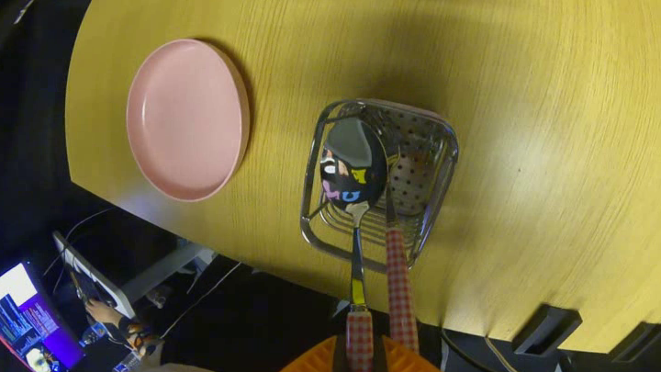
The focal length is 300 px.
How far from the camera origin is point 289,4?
0.235 meters

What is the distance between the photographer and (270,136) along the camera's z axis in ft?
0.933

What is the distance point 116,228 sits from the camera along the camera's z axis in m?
1.133

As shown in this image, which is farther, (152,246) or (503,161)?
(152,246)

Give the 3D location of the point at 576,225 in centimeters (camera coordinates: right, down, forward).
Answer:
(21.7, 3.2, 19.9)

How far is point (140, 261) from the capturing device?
3.894 ft

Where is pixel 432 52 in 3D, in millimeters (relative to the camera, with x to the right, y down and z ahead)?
(76, -125, 209)

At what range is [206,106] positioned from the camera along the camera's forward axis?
0.976 feet

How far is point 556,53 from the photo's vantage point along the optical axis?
6.51 inches

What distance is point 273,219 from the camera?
31.6 cm

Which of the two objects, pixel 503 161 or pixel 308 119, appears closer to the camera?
pixel 503 161

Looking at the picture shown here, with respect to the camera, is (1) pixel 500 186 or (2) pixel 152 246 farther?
(2) pixel 152 246

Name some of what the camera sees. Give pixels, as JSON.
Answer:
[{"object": "spoon", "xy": [356, 250]}, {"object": "holder", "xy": [411, 158]}]

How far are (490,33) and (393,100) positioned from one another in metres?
0.106

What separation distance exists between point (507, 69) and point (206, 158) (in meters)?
0.310

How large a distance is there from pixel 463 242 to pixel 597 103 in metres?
0.191

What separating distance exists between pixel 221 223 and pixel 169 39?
11.13 inches

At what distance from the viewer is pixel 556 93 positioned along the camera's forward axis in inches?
6.98
